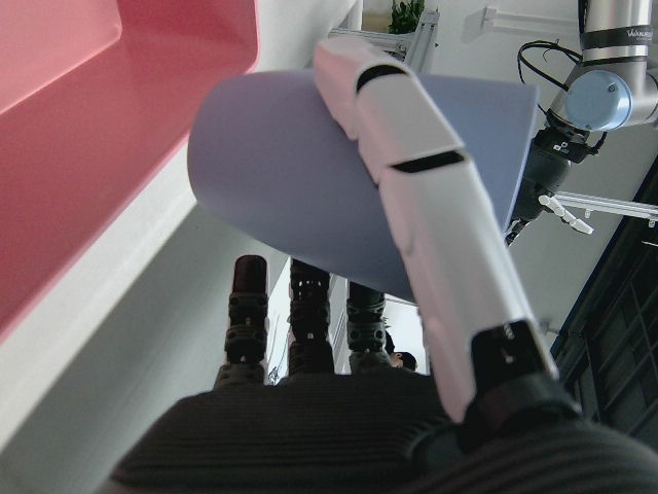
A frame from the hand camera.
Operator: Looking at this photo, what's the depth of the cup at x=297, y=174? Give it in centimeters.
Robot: 14.8 cm
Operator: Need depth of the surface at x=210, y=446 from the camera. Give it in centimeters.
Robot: 9.8 cm
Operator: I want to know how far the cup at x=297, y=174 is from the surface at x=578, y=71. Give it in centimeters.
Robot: 65.2 cm
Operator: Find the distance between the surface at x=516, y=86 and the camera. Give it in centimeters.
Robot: 13.6 cm
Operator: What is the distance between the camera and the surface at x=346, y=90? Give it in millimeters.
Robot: 118 mm
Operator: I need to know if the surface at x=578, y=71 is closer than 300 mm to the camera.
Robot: no
